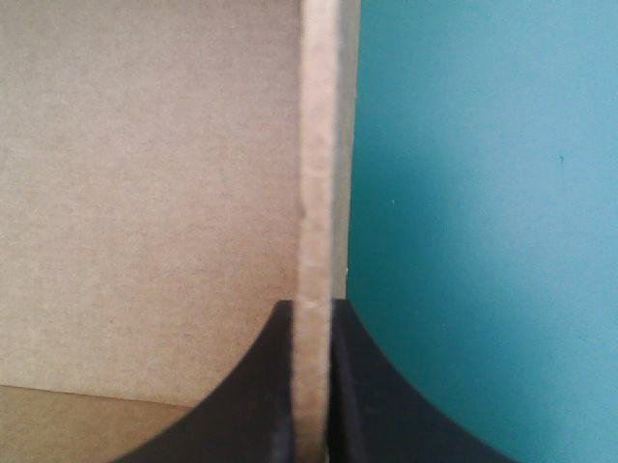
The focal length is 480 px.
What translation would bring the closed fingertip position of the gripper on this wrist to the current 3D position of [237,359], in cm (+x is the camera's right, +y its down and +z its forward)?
(-2.8, 2.4, 5.6)

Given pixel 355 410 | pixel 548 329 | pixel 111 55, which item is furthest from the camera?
pixel 548 329

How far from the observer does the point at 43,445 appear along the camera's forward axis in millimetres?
157

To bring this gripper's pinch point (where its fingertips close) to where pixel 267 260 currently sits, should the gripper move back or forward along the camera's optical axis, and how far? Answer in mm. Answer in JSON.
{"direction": "forward", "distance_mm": 50}

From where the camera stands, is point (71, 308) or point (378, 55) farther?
point (378, 55)

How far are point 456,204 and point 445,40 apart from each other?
0.104 meters

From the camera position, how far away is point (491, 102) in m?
0.291

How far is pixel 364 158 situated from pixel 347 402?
25.1 centimetres

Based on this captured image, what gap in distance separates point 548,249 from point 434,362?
93 millimetres

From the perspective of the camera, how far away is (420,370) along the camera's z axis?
11.29 inches

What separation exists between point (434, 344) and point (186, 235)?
0.178 m

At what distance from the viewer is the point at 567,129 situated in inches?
10.85

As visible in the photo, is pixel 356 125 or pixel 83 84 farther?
pixel 356 125

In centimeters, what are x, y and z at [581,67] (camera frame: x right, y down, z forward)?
(15.7, -8.2, 27.6)

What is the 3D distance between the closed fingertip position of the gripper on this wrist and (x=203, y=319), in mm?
69

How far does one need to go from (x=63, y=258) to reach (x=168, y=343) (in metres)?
0.051

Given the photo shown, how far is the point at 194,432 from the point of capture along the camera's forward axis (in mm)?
66

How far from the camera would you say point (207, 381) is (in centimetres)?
18.0

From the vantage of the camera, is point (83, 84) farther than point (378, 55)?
No

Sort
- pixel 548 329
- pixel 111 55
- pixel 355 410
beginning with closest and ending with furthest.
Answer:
1. pixel 355 410
2. pixel 111 55
3. pixel 548 329

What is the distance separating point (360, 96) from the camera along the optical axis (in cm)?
32.2

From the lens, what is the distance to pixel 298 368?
8.2cm

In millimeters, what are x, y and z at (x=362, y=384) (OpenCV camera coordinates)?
(9, 30, 81)

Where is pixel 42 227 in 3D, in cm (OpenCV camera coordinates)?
(-9.9, 0.7, 18.0)

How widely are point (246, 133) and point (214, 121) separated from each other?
0.012 metres

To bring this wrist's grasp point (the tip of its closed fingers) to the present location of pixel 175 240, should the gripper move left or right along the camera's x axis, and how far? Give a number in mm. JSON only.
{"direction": "left", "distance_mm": 50}

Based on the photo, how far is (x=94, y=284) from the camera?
18.0 cm
